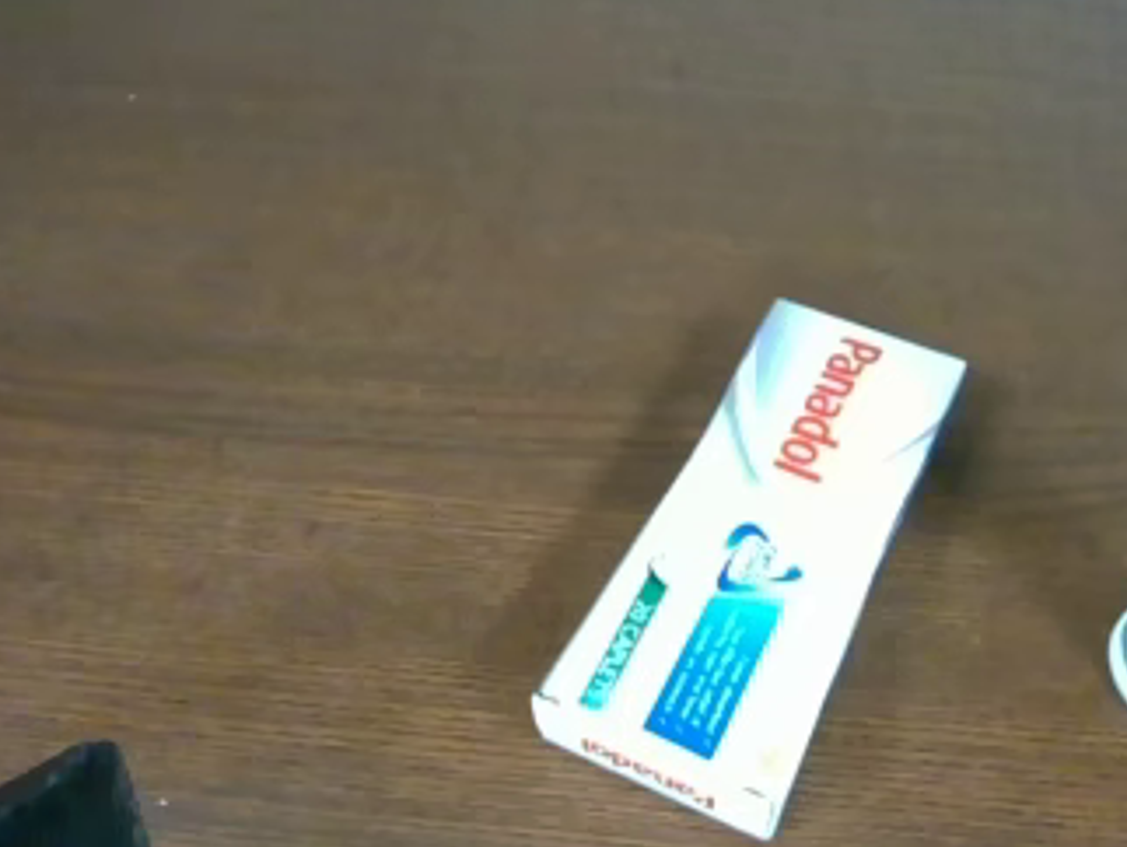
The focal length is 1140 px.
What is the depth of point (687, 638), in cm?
22.2
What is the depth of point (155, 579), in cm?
26.1
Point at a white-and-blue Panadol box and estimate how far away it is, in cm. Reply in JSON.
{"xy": [687, 680], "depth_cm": 21.6}
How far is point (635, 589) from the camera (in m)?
0.229
